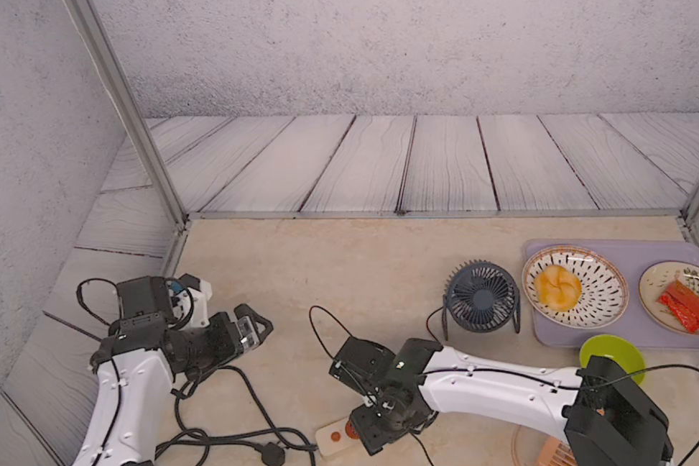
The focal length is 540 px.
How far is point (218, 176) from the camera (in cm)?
119.4
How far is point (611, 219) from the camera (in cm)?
123.8
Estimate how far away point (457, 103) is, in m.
1.060
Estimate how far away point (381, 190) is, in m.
1.220
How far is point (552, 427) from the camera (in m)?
0.526
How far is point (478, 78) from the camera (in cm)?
101.5
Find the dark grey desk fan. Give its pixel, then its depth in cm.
(495, 281), 97.0 cm
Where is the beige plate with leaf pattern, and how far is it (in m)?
(687, 297), 1.060 m
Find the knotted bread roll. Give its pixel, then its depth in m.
(558, 288), 1.049 m
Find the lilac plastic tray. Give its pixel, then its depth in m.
(636, 257), 1.120 m
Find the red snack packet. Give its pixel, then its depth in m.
(677, 300), 1.042 m
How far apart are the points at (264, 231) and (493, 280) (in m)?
0.551
